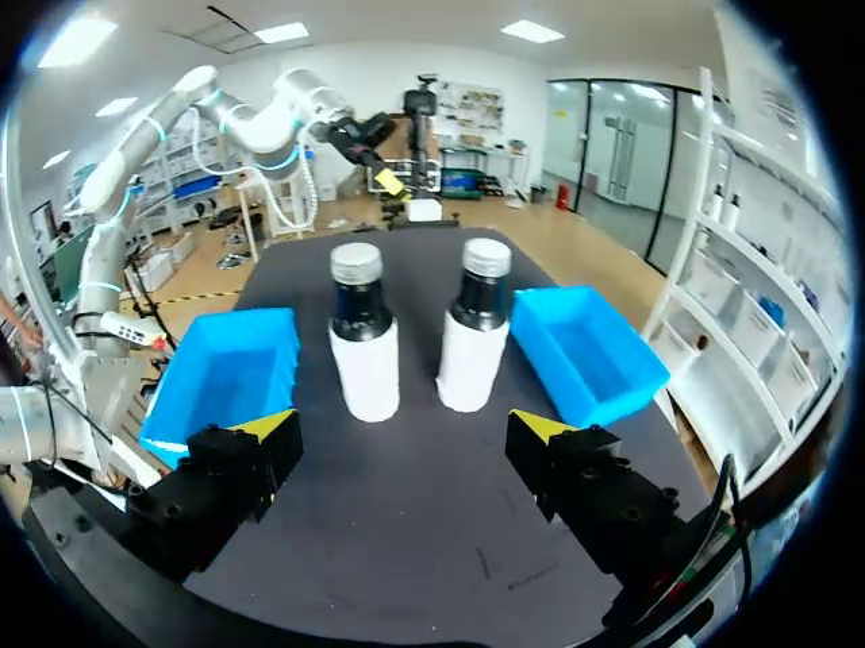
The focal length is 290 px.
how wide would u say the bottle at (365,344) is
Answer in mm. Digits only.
59
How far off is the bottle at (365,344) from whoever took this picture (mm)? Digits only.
239
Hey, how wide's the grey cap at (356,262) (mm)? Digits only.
39
